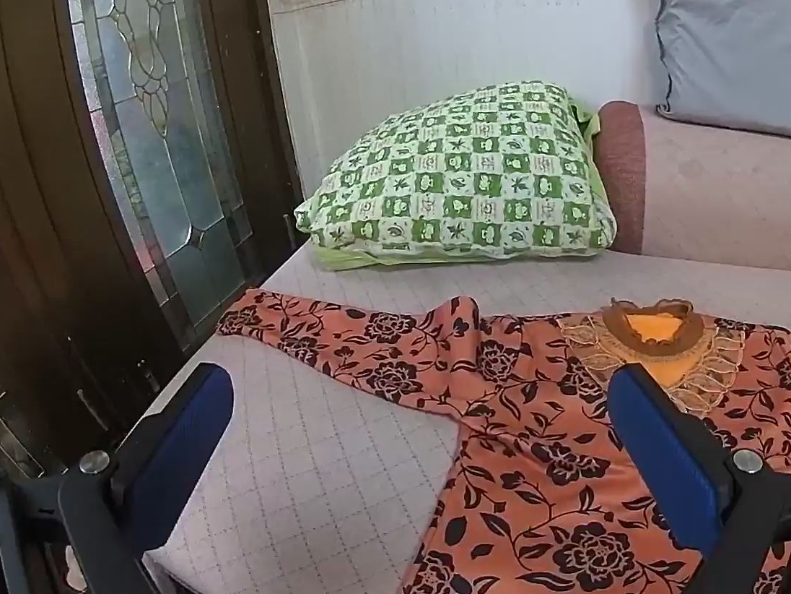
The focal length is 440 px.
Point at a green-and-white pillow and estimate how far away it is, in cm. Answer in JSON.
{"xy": [489, 174], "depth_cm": 69.9}
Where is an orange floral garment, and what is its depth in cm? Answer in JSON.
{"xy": [549, 565], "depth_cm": 28.6}
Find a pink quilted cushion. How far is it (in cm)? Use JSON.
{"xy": [690, 190], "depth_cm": 69.8}
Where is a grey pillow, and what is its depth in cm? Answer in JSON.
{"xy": [758, 50], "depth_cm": 63.8}
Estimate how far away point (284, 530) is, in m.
0.350
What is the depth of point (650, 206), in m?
0.732
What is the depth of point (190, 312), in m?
0.980
